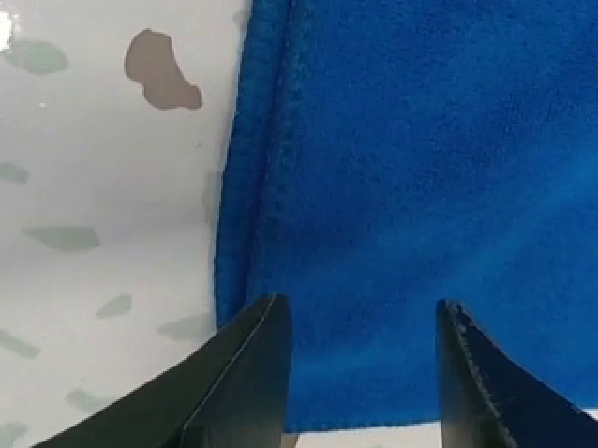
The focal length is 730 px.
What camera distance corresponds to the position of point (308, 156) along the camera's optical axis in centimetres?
17.0

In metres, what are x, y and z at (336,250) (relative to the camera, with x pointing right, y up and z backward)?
(0.010, -0.006, -0.184)

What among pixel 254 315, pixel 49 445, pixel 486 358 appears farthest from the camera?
pixel 254 315

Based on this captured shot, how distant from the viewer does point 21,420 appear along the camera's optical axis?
0.191 m

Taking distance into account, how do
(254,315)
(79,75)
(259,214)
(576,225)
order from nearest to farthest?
(254,315) → (79,75) → (259,214) → (576,225)

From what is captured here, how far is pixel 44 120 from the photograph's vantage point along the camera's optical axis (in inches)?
6.19

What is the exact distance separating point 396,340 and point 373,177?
0.049 meters

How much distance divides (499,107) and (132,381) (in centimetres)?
11.5

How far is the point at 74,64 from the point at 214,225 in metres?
0.048

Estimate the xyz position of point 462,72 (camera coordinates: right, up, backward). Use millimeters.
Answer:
(38, 36, -167)

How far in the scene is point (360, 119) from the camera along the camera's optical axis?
16.8 cm

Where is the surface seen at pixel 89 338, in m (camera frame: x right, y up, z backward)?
(-0.049, -0.027, -0.184)

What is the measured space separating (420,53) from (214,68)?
0.046 meters

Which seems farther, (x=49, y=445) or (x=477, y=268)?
(x=477, y=268)

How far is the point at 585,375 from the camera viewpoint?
22.4 cm

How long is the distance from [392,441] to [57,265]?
11.2 centimetres

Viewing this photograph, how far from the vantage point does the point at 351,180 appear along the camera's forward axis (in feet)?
0.575

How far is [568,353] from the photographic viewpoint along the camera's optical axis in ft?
0.712

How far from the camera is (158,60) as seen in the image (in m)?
0.156

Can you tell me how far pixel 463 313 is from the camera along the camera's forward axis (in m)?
0.129

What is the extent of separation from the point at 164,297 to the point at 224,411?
9.3 cm
